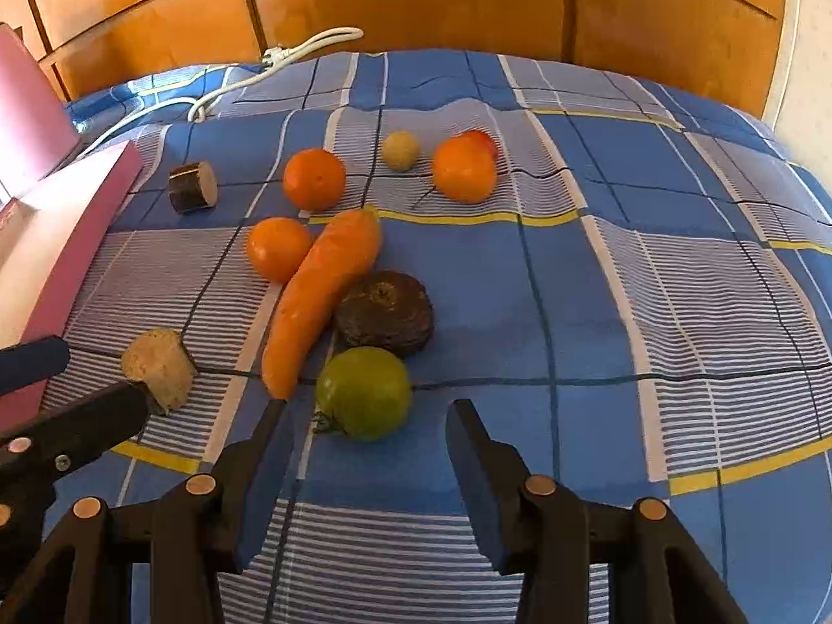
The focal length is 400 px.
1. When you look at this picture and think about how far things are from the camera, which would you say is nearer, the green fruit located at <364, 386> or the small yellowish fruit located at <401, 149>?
green fruit
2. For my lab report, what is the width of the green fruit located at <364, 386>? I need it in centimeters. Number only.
3.3
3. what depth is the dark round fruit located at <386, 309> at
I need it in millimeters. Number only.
159
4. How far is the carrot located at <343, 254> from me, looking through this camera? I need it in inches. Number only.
7.0
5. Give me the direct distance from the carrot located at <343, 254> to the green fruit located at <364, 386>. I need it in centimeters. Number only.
7.0
